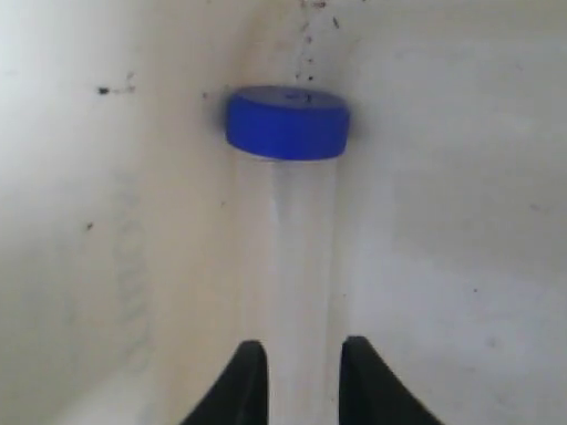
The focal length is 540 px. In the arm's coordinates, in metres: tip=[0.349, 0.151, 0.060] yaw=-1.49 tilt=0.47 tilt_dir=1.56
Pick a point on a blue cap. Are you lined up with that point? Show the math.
Blue cap: pixel (286, 122)
Where the gripper would land: (380, 288)
Offset right in the image ≈ -0.020 m
Offset up in the image ≈ 0.052 m
Image right, in the arm's axes = (cos(yaw), sin(yaw)) = (cos(-1.49), sin(-1.49)) = (0.081, -0.997)
Image up, in the arm's axes = (-sin(yaw), cos(yaw)) = (0.997, 0.081)
Move = offset right * image right + offset up * image up = -0.020 * (0.081, -0.997) + 0.052 * (0.997, 0.081) = (0.050, 0.024) m
Goal = tip + move = (0.349, 0.151) + (0.050, 0.024) = (0.399, 0.175) m
Length of the move = sqrt(0.050^2 + 0.024^2) = 0.055 m
Lined up (within 0.02 m)? 0.055 >= 0.02, so no
